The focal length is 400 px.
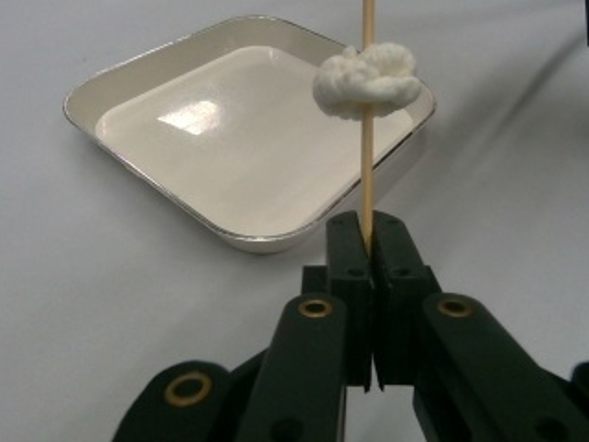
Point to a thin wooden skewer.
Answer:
(367,175)

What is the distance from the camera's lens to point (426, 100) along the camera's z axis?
8.55 inches

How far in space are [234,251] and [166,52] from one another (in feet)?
0.46

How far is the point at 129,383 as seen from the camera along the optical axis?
5.24 inches

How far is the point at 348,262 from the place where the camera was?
3.23 inches

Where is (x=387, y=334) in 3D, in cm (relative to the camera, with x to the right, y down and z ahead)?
(1.8, 2.1, 7.5)

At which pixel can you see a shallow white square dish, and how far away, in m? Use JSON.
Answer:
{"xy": [146, 78], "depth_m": 0.232}

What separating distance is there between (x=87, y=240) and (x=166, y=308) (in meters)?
0.05

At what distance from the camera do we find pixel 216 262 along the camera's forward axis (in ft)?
0.54

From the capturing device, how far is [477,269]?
0.16 meters

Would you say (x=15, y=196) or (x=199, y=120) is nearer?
(x=15, y=196)

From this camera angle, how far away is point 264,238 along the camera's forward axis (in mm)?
149

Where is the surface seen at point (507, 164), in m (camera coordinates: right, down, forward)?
(0.114, -0.030, 0.207)

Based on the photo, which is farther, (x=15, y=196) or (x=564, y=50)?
(x=564, y=50)

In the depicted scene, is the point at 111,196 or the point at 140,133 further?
the point at 140,133

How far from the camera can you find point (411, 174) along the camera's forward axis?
0.20m

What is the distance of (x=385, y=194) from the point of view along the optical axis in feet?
0.63

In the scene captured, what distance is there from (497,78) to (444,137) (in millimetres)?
86

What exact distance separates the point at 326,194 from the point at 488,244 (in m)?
0.08
